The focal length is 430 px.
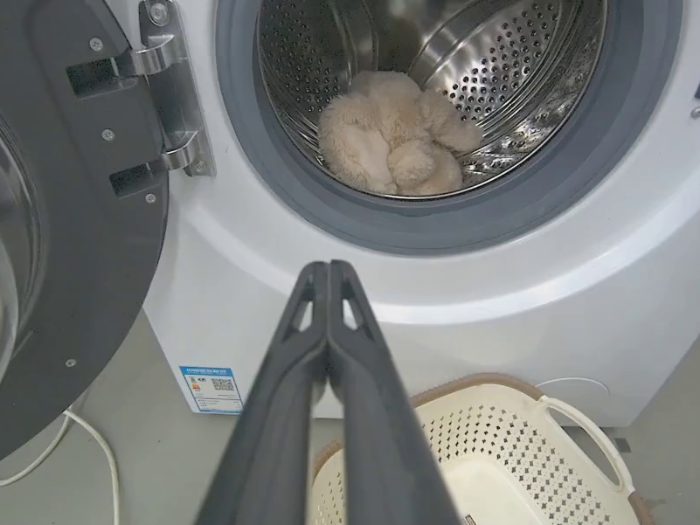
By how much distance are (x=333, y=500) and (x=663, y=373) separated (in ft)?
1.31

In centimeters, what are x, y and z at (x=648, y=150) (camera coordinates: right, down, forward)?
(24.3, -9.1, 34.6)

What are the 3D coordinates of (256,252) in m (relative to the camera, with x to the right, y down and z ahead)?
(-0.098, -0.010, 0.433)

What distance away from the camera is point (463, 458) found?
0.57 meters

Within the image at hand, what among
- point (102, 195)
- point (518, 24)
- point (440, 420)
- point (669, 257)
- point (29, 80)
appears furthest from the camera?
point (518, 24)

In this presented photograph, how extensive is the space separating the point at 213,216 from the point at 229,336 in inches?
6.18

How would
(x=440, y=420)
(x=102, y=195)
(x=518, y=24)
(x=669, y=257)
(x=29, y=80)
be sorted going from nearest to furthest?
(x=29, y=80) → (x=102, y=195) → (x=669, y=257) → (x=440, y=420) → (x=518, y=24)

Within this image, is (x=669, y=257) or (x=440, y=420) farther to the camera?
(x=440, y=420)

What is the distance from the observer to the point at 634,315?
438 mm

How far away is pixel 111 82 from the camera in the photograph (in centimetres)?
27.7

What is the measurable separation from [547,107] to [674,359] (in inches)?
15.60

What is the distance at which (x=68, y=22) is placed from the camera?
9.30 inches

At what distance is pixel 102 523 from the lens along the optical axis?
53.1 cm

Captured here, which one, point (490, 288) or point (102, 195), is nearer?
point (102, 195)

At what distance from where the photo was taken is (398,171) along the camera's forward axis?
480 mm

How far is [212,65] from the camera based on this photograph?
320 millimetres

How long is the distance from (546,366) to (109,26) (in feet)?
1.71

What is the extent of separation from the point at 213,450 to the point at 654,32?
0.66 metres

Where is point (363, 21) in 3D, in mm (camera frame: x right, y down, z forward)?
(18, -362, 626)

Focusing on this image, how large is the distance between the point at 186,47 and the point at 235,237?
0.18 metres

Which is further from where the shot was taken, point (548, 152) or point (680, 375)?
point (680, 375)

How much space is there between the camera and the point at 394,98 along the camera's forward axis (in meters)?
0.48

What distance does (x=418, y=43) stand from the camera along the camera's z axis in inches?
25.69
